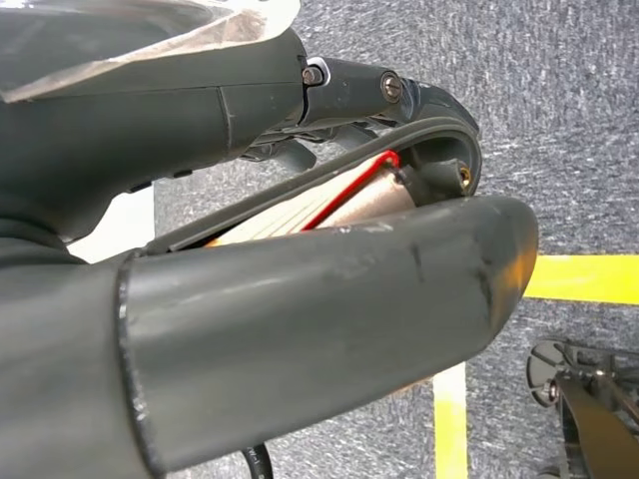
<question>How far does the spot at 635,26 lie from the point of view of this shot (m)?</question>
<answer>Roughly 0.518 m.</answer>
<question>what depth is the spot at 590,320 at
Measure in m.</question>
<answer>I'd estimate 0.563 m.</answer>
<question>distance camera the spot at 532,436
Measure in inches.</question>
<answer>Estimated at 24.6 in.</answer>
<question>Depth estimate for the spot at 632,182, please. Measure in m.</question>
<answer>Close to 0.523 m.</answer>
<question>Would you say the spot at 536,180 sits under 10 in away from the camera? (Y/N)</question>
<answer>N</answer>
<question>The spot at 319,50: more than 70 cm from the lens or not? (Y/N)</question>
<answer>Y</answer>
